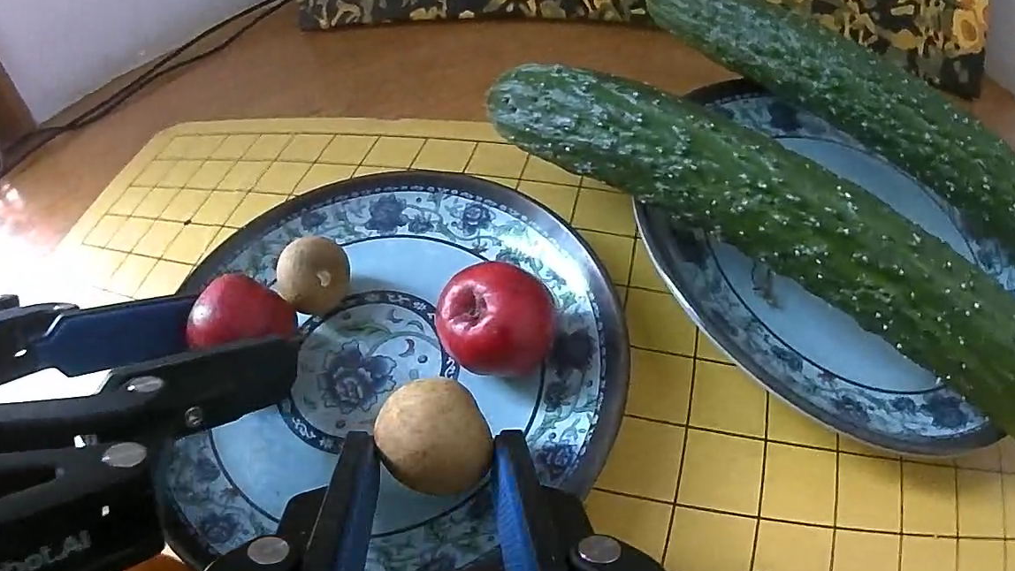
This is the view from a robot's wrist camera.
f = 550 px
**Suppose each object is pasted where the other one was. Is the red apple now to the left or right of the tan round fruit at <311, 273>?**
left

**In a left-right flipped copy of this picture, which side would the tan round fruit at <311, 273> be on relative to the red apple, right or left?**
right

